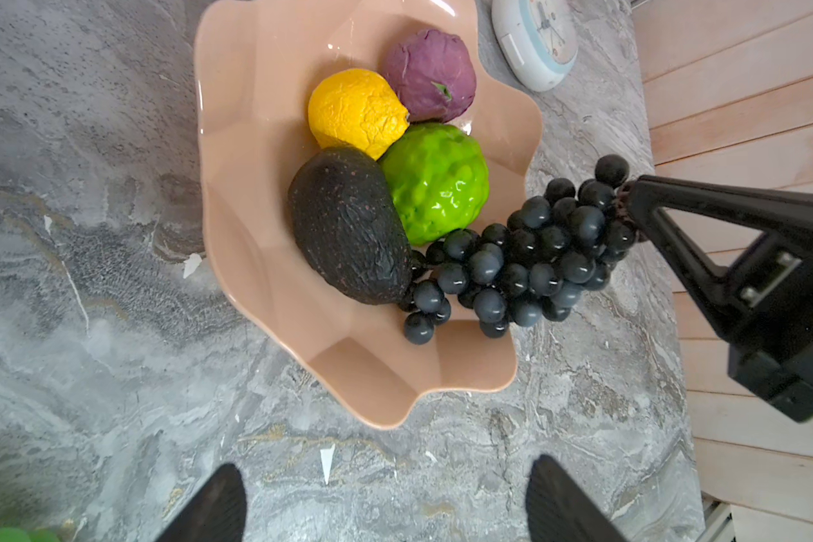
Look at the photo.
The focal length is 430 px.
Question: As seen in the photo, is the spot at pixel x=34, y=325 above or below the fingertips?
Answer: above

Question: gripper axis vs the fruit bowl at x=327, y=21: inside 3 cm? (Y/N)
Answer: N

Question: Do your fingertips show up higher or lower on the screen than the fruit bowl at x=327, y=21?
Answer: lower

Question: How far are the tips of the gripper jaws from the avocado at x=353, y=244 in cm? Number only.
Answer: 13.5

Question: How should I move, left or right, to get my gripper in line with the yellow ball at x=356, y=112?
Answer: left

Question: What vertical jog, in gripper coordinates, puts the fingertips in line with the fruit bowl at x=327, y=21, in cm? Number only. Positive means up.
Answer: 7.9

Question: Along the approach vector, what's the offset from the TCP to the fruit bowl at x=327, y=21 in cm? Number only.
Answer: 21.9

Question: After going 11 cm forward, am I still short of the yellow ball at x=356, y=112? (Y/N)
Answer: Y

